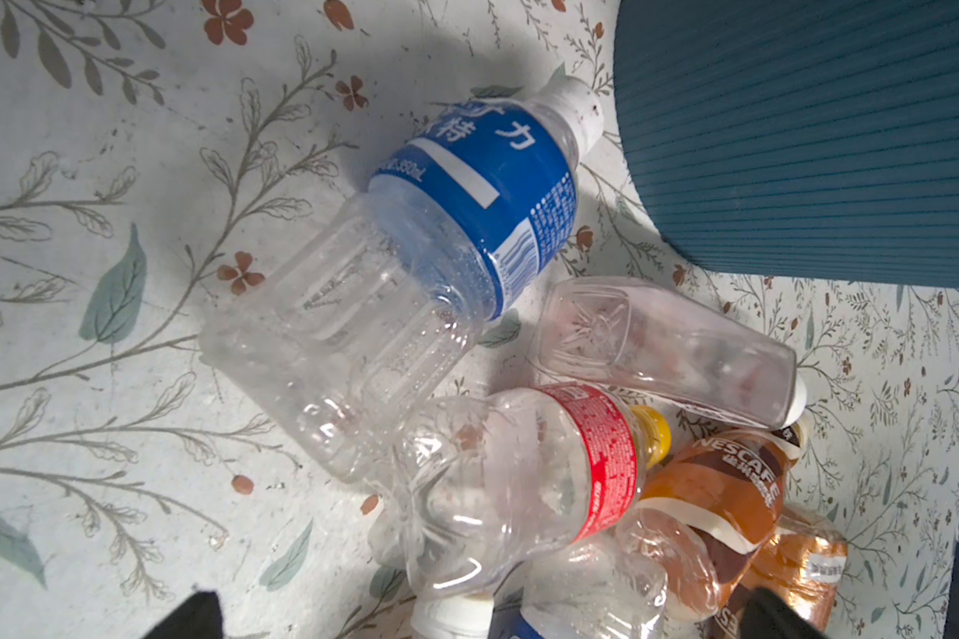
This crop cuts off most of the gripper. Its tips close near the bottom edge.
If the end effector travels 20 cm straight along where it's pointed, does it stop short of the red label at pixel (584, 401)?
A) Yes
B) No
B
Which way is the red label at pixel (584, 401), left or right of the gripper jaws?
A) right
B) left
A
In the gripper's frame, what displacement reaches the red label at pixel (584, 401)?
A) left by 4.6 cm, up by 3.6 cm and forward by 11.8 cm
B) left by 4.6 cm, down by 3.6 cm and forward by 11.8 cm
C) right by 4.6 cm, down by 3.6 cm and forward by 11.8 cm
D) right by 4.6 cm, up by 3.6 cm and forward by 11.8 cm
C
